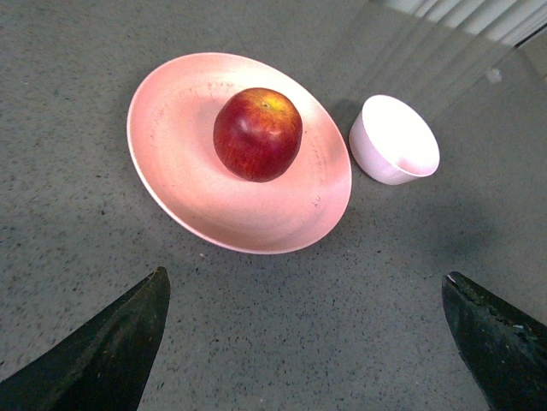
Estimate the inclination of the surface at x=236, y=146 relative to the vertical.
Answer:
20°
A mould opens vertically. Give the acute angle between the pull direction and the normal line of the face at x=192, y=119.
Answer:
2°
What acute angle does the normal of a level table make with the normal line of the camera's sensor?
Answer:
38°
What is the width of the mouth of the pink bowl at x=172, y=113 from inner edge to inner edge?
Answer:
207 mm
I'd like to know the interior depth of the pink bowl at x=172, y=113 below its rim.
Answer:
26 mm
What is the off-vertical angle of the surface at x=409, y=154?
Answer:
29°
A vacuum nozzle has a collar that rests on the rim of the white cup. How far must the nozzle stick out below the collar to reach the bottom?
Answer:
41 mm
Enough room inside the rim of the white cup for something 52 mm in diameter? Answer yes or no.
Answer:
Yes
